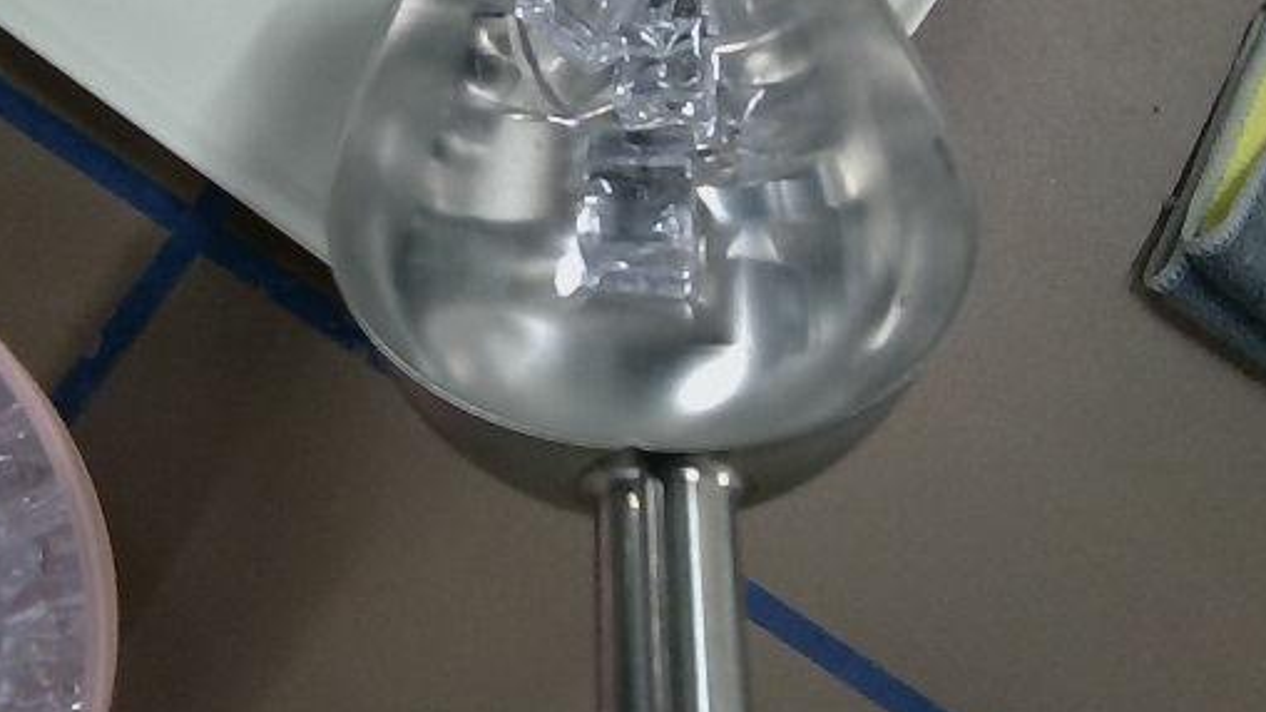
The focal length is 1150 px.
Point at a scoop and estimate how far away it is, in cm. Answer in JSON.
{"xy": [660, 412], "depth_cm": 14.9}
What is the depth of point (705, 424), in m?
0.146
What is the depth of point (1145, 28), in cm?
38.4
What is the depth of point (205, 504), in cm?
32.8
